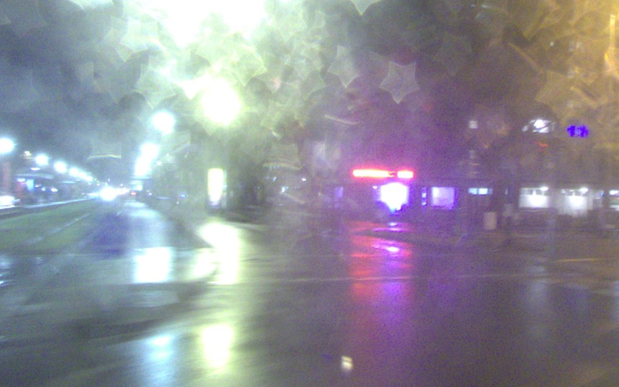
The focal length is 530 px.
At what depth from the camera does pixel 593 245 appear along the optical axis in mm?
17328

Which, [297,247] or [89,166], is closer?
[89,166]

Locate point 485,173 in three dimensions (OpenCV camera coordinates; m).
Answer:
(16.44, -1.77, 50.63)

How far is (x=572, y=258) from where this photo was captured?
14.6 metres

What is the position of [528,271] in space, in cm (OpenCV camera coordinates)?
(477, 164, 1183)

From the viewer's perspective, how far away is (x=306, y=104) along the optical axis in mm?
54674

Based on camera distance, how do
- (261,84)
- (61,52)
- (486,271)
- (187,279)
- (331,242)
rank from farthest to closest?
1. (261,84)
2. (331,242)
3. (486,271)
4. (187,279)
5. (61,52)

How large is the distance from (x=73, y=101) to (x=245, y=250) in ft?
29.8

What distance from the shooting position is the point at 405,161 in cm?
4795

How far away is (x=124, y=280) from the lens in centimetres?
864

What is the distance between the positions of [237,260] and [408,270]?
12.6 feet

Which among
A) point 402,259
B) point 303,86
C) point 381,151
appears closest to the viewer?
point 402,259

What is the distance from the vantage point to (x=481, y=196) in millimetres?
50468

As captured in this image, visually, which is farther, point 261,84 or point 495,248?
point 261,84

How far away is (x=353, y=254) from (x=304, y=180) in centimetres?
2961

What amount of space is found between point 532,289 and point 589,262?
17.4 feet

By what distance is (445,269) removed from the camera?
11.8m

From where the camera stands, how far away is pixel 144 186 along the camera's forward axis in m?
6.53

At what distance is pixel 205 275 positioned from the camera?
974 cm

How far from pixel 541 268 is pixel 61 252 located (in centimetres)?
1024

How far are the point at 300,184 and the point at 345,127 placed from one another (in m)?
8.11

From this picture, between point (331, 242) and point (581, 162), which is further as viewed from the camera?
point (581, 162)

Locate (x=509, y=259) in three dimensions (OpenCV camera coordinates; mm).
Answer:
(5179, 1627, 14018)
